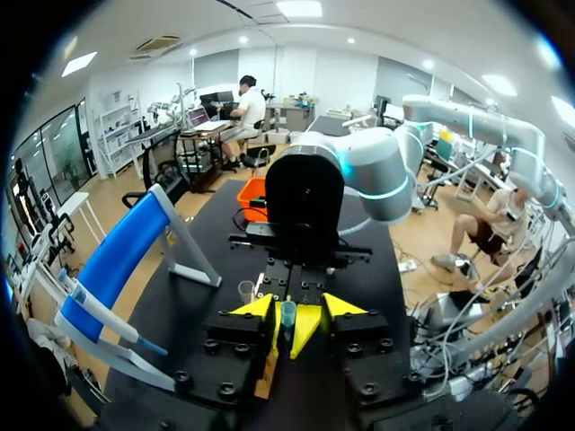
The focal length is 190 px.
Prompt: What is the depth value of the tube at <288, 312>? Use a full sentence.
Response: The camera sees the tube at <288, 312> at a depth of 0.118 m.

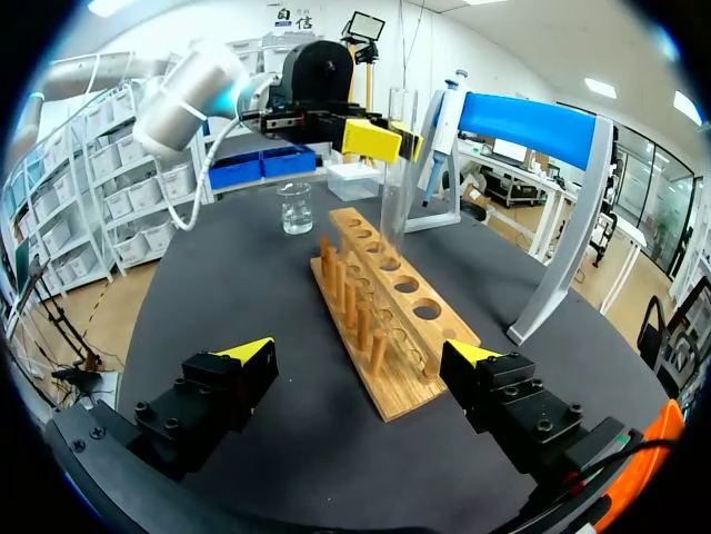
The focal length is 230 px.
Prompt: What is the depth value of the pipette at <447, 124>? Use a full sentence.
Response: The camera sees the pipette at <447, 124> at a depth of 0.277 m.

